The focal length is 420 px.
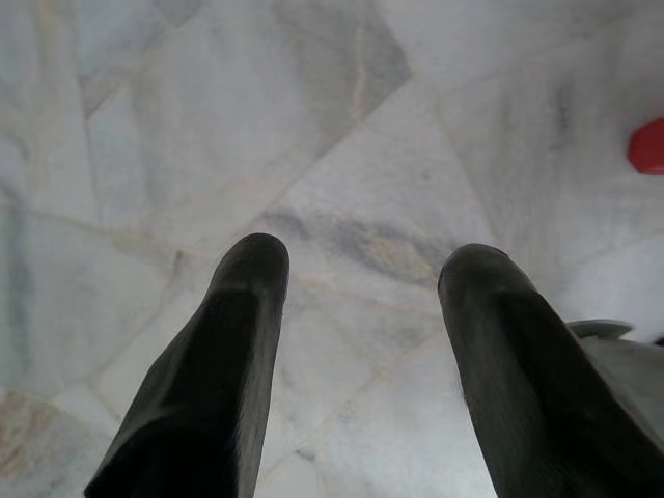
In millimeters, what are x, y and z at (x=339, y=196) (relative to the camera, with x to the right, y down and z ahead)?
(11, -80, 667)

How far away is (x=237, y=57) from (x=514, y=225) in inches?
20.44

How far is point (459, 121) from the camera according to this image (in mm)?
641

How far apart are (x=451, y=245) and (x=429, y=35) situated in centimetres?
32.7

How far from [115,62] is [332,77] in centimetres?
42.2

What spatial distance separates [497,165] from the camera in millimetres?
634

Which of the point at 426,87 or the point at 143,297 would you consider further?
the point at 143,297

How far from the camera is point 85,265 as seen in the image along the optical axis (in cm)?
77.9

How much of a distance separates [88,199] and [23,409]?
42.5cm

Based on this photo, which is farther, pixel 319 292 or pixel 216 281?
pixel 319 292

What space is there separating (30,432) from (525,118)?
1039 mm

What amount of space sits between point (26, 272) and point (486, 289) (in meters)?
0.964

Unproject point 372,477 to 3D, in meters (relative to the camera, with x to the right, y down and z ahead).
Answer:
(0.064, 0.368, 0.665)

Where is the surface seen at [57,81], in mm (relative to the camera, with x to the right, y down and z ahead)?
(-528, -318, 803)

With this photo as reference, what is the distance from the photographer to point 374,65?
0.659 metres

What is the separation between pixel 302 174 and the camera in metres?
0.675

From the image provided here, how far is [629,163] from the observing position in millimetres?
610

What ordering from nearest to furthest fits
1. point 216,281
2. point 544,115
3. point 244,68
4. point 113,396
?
point 216,281 < point 544,115 < point 244,68 < point 113,396

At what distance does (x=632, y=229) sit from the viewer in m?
0.610

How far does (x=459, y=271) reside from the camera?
94 millimetres

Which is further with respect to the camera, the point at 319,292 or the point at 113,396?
the point at 113,396

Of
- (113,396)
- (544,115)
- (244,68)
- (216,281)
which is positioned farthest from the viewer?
(113,396)

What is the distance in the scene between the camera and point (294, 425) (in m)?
0.678
